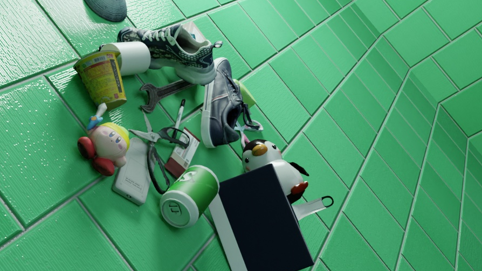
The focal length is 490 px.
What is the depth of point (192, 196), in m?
1.01
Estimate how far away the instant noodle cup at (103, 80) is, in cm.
108.1
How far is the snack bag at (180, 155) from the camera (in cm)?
117.5
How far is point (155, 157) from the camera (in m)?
1.09
